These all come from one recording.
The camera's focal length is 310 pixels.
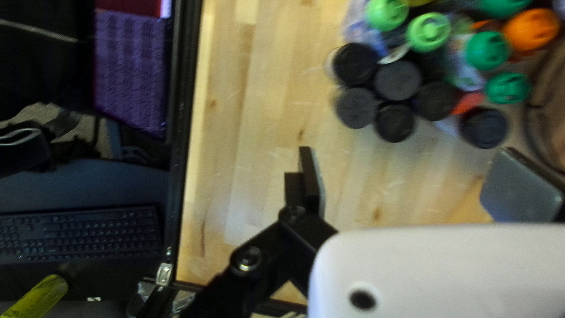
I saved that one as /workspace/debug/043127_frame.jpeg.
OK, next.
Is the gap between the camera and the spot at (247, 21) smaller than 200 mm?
No
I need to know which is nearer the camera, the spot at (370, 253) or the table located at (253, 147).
The spot at (370, 253)
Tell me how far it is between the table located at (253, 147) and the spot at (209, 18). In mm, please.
188 mm
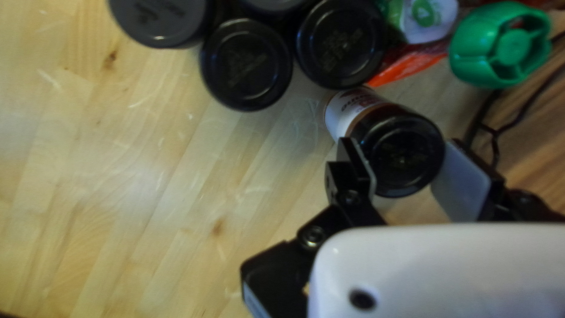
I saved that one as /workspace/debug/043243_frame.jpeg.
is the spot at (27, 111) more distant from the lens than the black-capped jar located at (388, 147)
Yes
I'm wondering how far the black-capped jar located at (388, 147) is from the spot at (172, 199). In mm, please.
209 mm
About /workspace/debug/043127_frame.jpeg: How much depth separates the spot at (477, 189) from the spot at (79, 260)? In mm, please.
332 mm
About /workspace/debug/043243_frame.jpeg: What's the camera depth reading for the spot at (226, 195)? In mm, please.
290 mm
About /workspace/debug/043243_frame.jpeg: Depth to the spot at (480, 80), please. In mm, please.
119 mm
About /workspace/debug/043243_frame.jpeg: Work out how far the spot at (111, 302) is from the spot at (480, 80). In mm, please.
376 mm
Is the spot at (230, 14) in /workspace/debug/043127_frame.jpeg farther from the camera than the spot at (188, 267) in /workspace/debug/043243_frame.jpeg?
Yes
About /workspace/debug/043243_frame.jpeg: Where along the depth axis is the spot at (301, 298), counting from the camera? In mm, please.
91 mm
